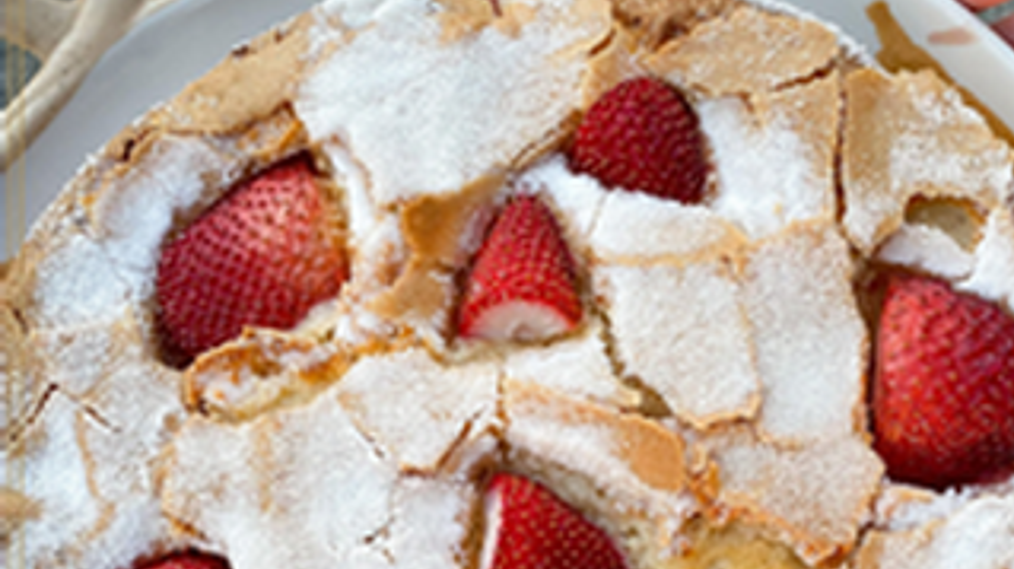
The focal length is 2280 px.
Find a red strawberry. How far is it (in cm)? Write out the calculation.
Location: (955, 386)
Edge pixels: (923, 278), (983, 481)
Size in the image = √((983 − 923)² + (481 − 278)²) = 212 px
Physical size ≈ 4.0 cm
Distance from the camera = focal length × physical size / size in the image = 2280 × 4.0 / 212 = 43.0 cm
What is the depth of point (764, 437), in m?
0.43
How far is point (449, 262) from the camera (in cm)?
43.9
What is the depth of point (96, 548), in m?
0.44
